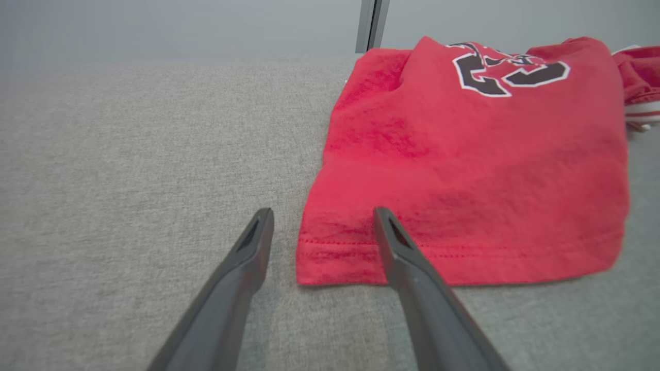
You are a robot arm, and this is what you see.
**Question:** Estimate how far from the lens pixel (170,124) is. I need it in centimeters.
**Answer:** 17.6 centimeters

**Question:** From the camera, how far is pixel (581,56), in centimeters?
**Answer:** 18.3 centimeters

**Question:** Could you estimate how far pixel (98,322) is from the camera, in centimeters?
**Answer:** 9.2 centimeters

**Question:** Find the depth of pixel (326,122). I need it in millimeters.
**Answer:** 184 millimeters

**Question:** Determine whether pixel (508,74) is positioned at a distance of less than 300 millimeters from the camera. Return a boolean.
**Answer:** true

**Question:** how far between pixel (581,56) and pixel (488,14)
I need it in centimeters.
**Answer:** 53.4 centimeters

